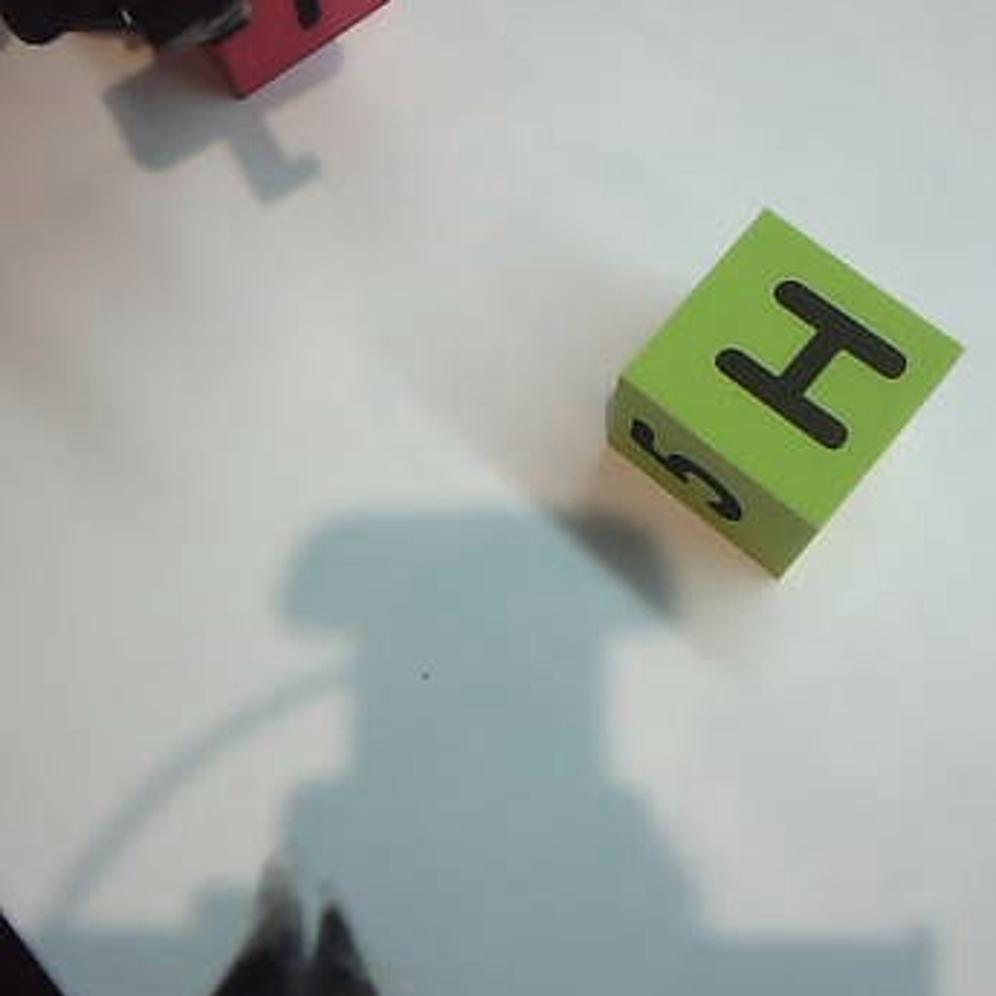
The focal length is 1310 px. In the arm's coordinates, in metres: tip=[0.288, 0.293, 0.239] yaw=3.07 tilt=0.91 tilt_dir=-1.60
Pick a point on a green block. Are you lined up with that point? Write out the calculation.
Green block: at (791, 369)
Going straight down, the gripper lands at: (451, 930)
Error right in the picture: about 0.072 m
Error up in the picture: about 0.109 m
Picture right, in the arm's axes = (cos(yaw), sin(yaw)) = (cos(3.07), sin(3.07)) = (-0.997, 0.072)
Picture up, in the arm's axes = (-sin(yaw), cos(yaw)) = (-0.072, -0.997)
Move = error right * picture right + error up * picture up = 0.072 * (-0.997, 0.072) + 0.109 * (-0.072, -0.997) = (-0.080, -0.103) m
Goal = tip + move = (0.288, 0.293) + (-0.080, -0.103) = (0.208, 0.190) m
Length of the move = sqrt((-0.080)^2 + (-0.103)^2) = 0.130 m
Lined up (within 0.02 m)? 0.130 >= 0.02, so no
